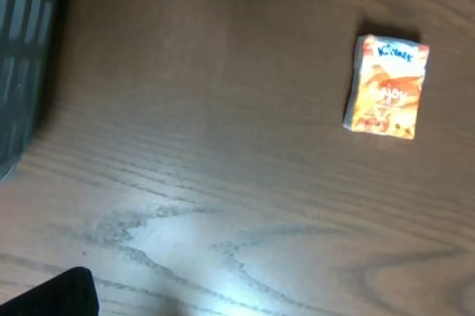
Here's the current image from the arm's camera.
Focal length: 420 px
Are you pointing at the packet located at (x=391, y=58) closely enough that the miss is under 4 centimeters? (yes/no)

no

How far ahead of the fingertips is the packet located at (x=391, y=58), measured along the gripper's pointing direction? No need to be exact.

23 centimeters

